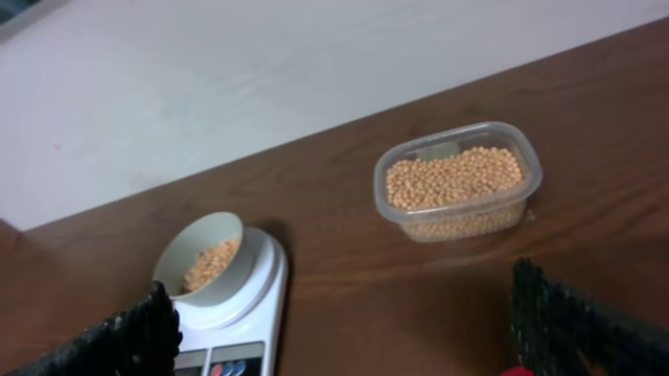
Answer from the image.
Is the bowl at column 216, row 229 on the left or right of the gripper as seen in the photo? Left.
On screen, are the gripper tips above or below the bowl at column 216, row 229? Below.
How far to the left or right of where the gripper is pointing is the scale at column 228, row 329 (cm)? 11.7 centimeters left.
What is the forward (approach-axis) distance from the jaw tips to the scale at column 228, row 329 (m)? Roughly 0.205 meters.
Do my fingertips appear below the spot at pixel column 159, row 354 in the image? No.
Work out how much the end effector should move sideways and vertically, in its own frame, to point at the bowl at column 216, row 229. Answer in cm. 15.3 centimeters left, 16.5 centimeters down.
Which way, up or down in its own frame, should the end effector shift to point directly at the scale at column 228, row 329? Down.
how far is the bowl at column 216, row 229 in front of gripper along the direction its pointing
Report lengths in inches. Roughly 12.2 inches.
